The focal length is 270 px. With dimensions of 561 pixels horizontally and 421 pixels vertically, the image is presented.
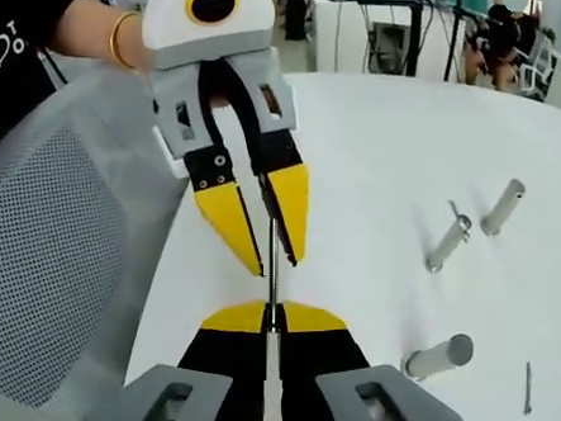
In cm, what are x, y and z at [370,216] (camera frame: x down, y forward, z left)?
(0.7, 24.9, -8.6)

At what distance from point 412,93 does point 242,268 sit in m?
0.423

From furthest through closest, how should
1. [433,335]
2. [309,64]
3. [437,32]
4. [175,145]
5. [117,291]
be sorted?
[309,64] > [437,32] > [117,291] > [433,335] > [175,145]

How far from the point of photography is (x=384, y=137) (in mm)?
328

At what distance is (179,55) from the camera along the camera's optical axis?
0.406 ft

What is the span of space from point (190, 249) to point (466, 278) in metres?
0.254

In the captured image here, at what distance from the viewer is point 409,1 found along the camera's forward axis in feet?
1.336

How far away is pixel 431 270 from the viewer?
0.673 feet

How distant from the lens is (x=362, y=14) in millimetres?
1412

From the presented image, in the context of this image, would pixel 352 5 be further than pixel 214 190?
Yes

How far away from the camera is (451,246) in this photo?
175 mm

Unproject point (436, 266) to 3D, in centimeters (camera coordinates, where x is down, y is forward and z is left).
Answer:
(5.1, 20.0, -13.3)

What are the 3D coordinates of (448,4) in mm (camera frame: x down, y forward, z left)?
(-1285, 1100, -1155)

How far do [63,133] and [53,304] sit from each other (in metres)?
0.160

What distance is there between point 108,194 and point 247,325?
219 mm

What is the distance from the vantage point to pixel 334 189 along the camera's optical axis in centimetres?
27.3

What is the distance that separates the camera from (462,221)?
0.523ft

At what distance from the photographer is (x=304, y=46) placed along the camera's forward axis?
292.4 centimetres

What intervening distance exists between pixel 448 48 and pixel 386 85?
1724mm

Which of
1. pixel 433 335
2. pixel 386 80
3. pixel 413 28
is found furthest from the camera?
pixel 413 28

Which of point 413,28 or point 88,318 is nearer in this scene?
point 88,318

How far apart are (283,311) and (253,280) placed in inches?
4.22

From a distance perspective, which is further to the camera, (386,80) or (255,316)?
(386,80)
